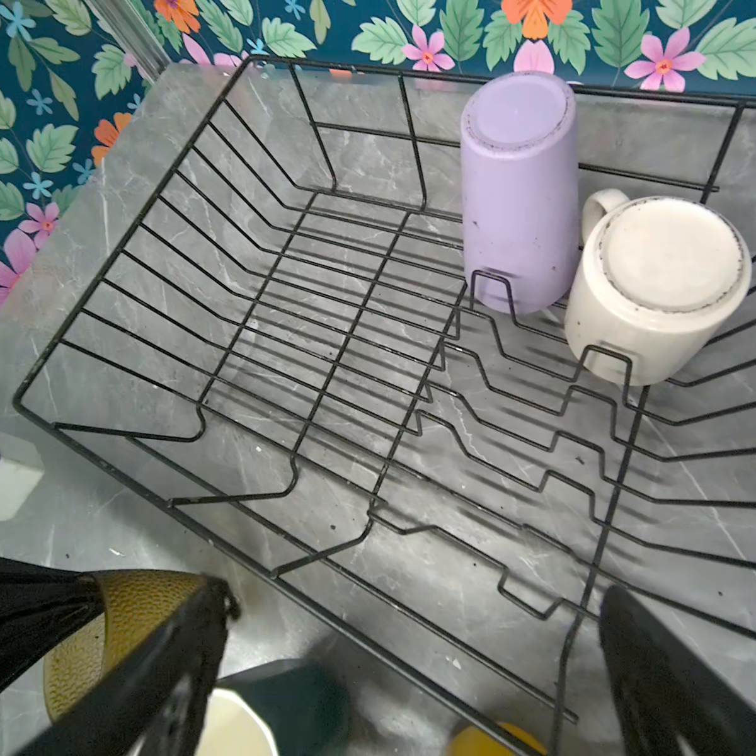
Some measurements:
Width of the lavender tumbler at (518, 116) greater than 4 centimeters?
yes
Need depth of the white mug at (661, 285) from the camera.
22 centimeters.
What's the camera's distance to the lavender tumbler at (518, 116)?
Looks like 22 centimeters.
